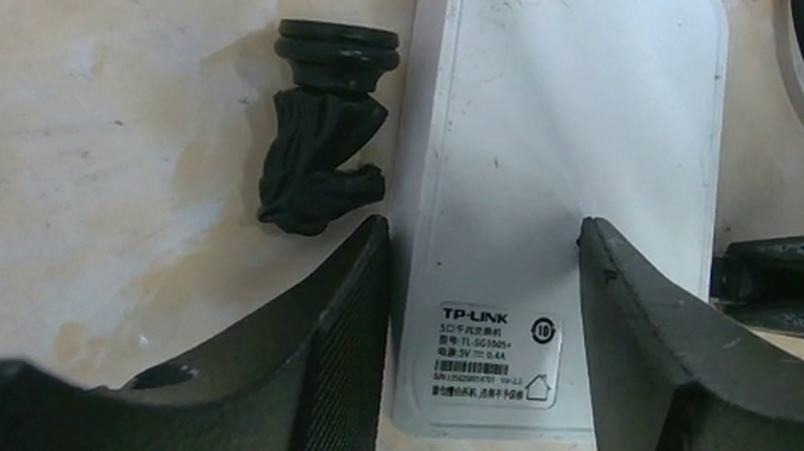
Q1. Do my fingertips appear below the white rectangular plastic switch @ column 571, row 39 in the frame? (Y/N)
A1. Y

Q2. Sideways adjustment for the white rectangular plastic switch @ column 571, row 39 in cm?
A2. right: 1.7 cm

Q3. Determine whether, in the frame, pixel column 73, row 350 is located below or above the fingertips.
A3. below

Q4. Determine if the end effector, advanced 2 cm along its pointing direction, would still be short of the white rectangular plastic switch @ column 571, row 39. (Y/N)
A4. Y

